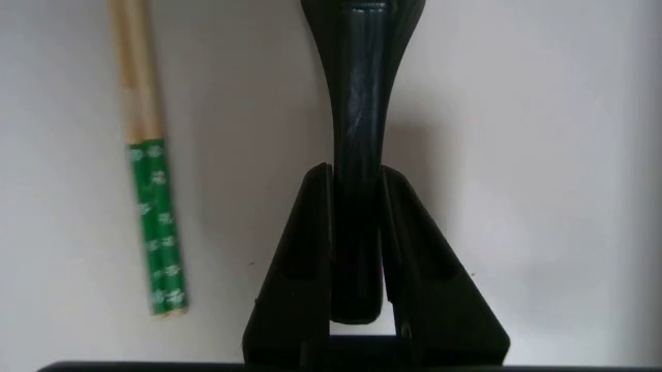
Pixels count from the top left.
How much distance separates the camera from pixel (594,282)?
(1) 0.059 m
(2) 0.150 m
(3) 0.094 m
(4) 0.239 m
(2)
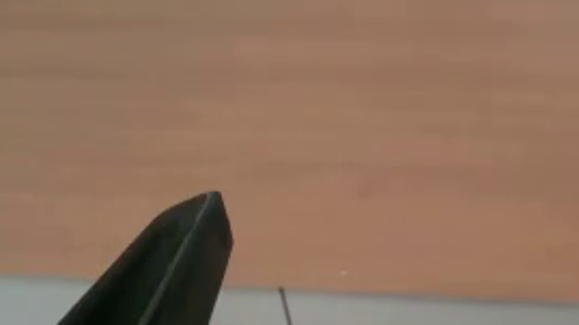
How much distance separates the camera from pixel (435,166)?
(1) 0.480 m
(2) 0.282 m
(1)
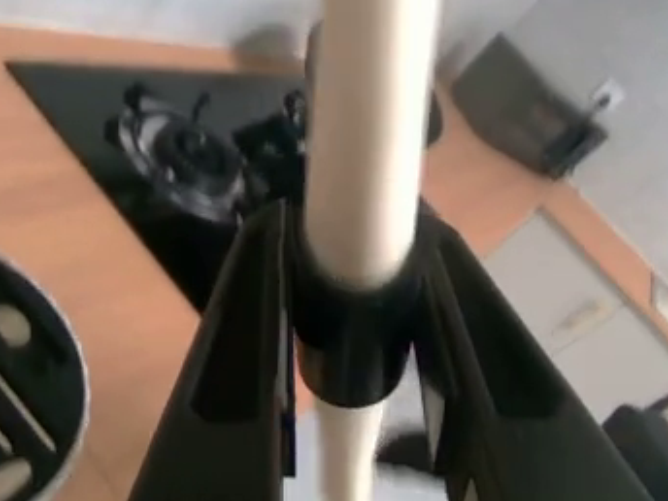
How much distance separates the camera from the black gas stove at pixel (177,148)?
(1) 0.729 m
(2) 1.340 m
(1)
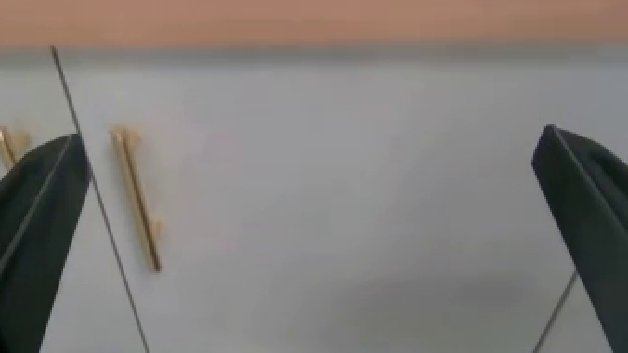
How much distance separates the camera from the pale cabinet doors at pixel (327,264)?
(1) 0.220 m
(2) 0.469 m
(2)
